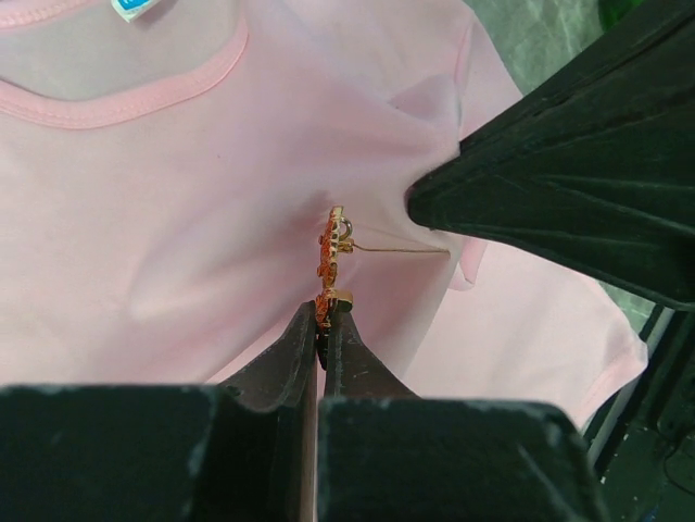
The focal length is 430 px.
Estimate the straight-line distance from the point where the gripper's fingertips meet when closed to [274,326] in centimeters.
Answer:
9.9

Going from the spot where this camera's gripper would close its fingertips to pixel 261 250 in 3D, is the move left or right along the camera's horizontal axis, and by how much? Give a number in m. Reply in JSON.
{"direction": "left", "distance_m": 0.041}

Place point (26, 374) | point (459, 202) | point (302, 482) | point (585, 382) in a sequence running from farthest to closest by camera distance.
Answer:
point (585, 382), point (26, 374), point (459, 202), point (302, 482)

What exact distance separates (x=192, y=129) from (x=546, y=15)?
0.812 ft

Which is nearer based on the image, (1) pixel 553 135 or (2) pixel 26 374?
(1) pixel 553 135

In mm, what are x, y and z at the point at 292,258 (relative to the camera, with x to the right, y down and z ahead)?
(-30, -3, 240)

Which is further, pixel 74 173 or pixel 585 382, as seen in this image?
pixel 585 382

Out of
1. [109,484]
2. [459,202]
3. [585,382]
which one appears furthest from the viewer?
[585,382]

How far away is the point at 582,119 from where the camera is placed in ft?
0.286

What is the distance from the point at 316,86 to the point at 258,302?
12.2cm

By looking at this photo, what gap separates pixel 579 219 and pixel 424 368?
0.586 ft

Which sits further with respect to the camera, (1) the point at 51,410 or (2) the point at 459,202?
(2) the point at 459,202

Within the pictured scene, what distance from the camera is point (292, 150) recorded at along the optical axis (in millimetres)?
234

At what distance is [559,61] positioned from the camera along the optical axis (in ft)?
0.956

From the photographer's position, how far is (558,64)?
29.1 cm

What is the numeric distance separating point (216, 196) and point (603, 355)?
0.970 feet

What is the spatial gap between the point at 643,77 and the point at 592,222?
0.129ft

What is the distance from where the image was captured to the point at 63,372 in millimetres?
209

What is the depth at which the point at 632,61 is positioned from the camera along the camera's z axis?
0.274 ft

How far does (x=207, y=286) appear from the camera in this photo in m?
0.227

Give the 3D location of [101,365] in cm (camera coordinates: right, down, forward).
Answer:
(-12.4, 5.2, 21.4)

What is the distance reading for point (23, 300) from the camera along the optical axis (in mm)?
202

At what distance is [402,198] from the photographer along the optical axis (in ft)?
0.436

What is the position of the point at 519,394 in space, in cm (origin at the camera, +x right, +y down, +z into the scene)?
(12.1, 9.1, 29.5)

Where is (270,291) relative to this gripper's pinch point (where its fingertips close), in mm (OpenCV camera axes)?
(-36, -2, 88)

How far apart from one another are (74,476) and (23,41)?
24.4 cm

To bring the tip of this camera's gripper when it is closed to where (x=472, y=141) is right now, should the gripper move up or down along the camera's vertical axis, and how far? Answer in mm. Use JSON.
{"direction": "up", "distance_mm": 50}
